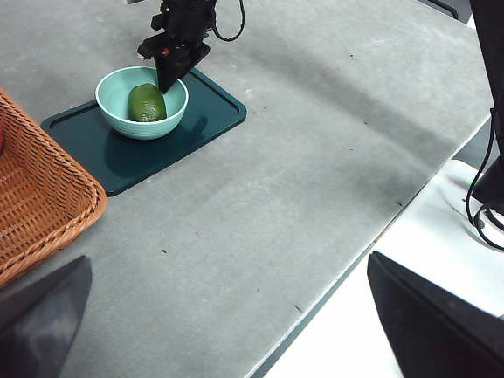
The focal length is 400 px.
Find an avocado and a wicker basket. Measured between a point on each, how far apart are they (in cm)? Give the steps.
Avocado: pixel (148, 103), depth ≈ 53.4 cm
Wicker basket: pixel (24, 221), depth ≈ 44.0 cm
Difference in the image plane ≈ 18.7 cm
Depth difference = 53.4 - 44.0 = 9.4 cm
Total distance = √(difference in the image plane² + depth difference²) = √(18.7² + 9.4²) = 20.9 cm
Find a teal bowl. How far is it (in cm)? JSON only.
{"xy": [114, 90], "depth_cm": 55.1}
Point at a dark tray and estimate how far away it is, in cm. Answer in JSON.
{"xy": [136, 155], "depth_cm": 53.4}
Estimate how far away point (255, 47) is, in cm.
75.9
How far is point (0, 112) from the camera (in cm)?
48.5
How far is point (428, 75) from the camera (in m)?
0.767
